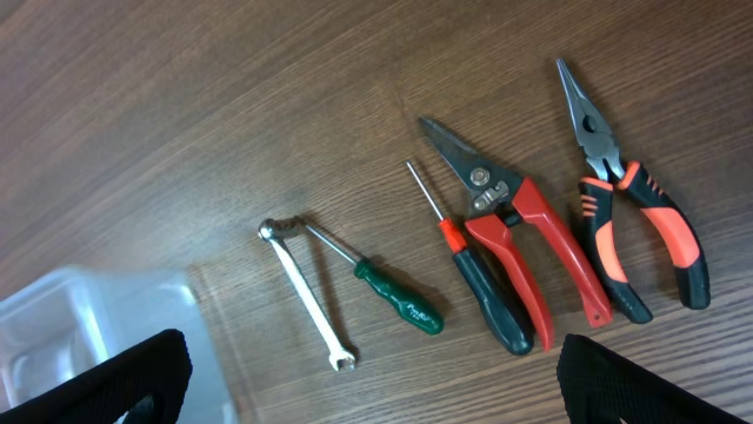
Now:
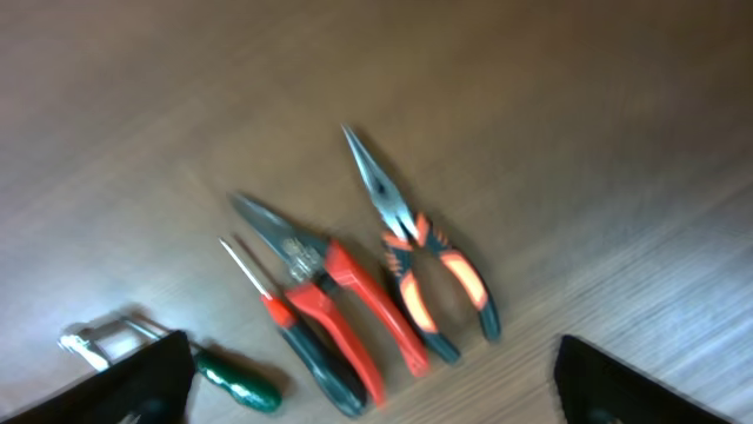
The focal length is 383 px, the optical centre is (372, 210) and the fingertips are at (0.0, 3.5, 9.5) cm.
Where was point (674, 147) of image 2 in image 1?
out of view
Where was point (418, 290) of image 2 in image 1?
[613, 241]
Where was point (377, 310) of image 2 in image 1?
[564, 253]
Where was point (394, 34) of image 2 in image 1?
out of view
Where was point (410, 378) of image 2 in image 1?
[583, 327]
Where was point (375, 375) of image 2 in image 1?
[548, 318]
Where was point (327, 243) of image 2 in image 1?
[519, 178]
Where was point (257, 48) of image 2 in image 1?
out of view
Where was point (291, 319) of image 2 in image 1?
[467, 249]
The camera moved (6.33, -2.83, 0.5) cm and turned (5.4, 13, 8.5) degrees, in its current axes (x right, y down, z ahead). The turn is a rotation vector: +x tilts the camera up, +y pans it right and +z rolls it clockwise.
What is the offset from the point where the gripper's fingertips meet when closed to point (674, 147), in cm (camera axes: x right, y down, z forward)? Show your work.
Same point in image 1: out of view, so can't triangulate
Depth ≈ 24.6 cm
Right of the camera ≈ 19.7 cm
Down from the camera ≈ -4.1 cm
From the fingertips = (right, down, depth) - fingertips = (19.7, -4.1, 24.6) - (0.0, 3.5, 9.5) = (19.7, -7.6, 15.1) cm
Between the fingers? no
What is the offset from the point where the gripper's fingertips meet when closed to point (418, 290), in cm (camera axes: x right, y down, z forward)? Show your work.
Same point in image 1: (613, 241)
Lens distortion: small
Without the rotation = (613, 241) rotated by (-5.4, -13, -8.5) degrees = (511, 246)
Disparity in x = 511 - 418 = 93 px
Pixels from centre = 511 - 372 = 139 px
Depth = (focal length × move right - pixels from centre × move ahead) / disparity = (383 × 6.33 - 139 × 0.5) / 93 = (2424.39 - 69.5) / 93 = 2354.89 / 93 = 25.3 cm
Right of the camera = (x - centre x) × depth / focal length = (418 - 372) × 25.3 / 383 = 3.0 cm
Down from the camera = (y - centre y) × depth / focal length = (290 - 210) × 25.3 / 383 = 5.3 cm
From the fingertips = (right, down, depth) - fingertips = (3.0, 5.3, 25.3) - (0.0, 3.5, 9.5) = (3.0, 1.8, 15.8) cm
Between the fingers? no
